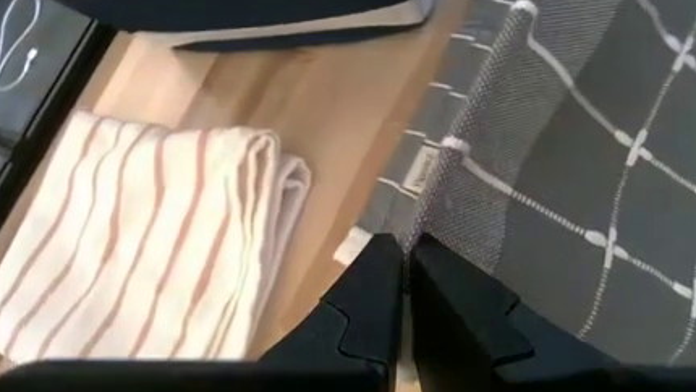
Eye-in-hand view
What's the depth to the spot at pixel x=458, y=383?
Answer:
7.1 cm
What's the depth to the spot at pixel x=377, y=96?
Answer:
31.0 cm
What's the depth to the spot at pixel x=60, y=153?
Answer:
40.5 cm
